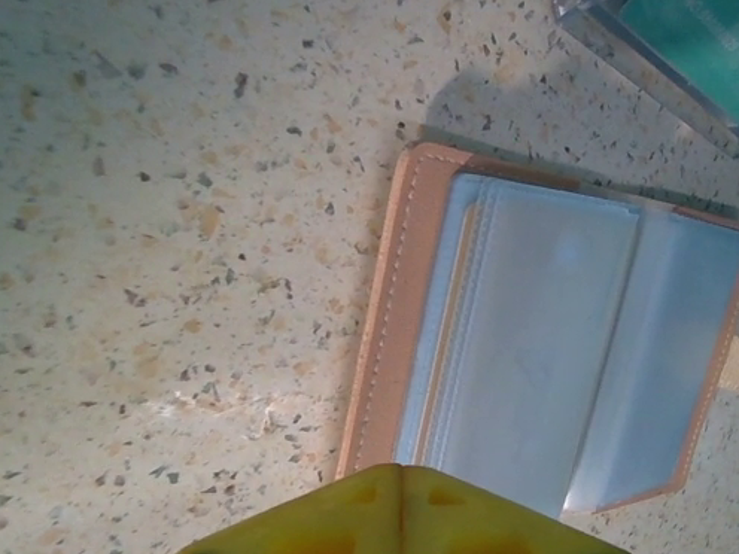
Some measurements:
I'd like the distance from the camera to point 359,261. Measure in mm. 125
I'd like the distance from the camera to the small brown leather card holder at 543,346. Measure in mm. 146
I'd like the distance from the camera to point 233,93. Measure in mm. 103
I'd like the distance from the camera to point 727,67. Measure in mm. 161
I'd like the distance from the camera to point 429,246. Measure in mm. 124
